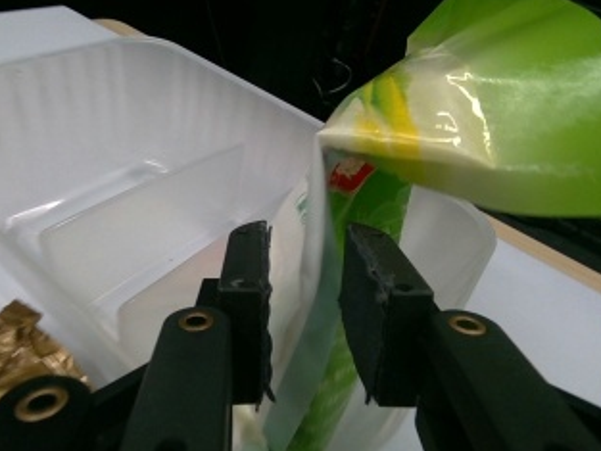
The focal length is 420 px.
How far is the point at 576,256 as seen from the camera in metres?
1.582

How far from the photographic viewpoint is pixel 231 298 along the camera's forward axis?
72mm

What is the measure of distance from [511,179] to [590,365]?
24.0cm

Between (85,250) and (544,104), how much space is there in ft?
0.596

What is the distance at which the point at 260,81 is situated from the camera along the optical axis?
1407 millimetres

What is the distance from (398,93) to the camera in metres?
0.107

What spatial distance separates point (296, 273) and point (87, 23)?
508 millimetres

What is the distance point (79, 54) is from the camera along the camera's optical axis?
22.2cm

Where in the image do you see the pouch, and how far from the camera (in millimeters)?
(528, 119), 96 millimeters

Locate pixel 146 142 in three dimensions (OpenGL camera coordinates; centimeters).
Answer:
(-11.0, 5.9, -28.9)

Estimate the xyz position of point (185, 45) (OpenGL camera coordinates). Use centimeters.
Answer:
(-37.4, 58.5, -131.8)

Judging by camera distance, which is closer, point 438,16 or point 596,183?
point 596,183

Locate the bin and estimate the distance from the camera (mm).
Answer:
[98, 187], 272 mm

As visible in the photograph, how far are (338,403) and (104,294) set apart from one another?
146mm

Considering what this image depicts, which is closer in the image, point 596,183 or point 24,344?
point 596,183

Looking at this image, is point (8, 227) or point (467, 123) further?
point (8, 227)

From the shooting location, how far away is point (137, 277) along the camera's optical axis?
22.9 centimetres

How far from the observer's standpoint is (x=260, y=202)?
0.890 feet

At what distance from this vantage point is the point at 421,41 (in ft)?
0.619
